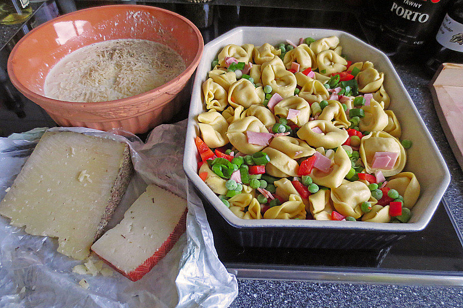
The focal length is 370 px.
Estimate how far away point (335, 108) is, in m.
0.452
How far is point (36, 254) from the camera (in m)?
0.402
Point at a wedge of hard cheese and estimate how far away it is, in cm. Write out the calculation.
Position in the image: (143, 233)
Opposite edges: (113, 266), (178, 197)
Apparent size = sqrt((178 - 113)^2 + (266 - 197)^2) = 95 px
Physical size ≈ 10.2 cm
Depth = focal length * physical size / apparent size = 370 * 10.2 / 95 = 39.7 cm
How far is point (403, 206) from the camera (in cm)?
38.5
